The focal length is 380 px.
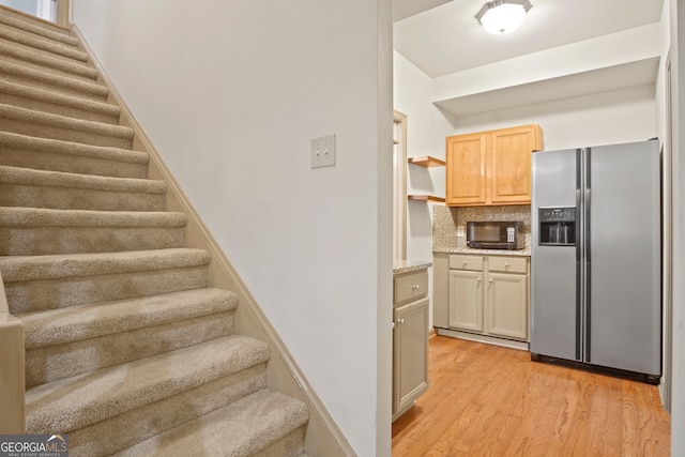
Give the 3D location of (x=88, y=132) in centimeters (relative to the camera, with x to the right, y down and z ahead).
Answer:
(-167, -63, 247)

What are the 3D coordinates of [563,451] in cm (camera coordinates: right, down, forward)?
(114, 115, 195)

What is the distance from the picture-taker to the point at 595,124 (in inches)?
150

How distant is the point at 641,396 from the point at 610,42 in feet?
9.30

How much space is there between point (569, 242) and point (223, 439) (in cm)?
307

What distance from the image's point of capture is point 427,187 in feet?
13.6

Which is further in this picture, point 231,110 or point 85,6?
point 85,6

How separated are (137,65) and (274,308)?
2.21m

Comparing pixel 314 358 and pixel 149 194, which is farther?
pixel 149 194

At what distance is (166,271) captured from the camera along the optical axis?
1.91m

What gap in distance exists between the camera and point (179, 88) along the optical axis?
2354 mm

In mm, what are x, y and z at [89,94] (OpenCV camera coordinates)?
(-1948, -1029, 2902)

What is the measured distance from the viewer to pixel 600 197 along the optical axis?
3039mm

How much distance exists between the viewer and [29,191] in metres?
1.88

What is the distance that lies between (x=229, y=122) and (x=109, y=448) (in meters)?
1.48

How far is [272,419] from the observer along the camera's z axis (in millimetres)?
1453

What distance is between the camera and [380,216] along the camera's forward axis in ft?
4.56

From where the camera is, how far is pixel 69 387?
1.27m

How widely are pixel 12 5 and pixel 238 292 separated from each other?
4392 millimetres

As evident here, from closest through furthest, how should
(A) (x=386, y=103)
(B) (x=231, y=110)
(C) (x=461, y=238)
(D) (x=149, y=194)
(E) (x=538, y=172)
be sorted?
(A) (x=386, y=103), (B) (x=231, y=110), (D) (x=149, y=194), (E) (x=538, y=172), (C) (x=461, y=238)

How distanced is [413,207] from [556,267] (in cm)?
138

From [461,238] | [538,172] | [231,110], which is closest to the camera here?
[231,110]
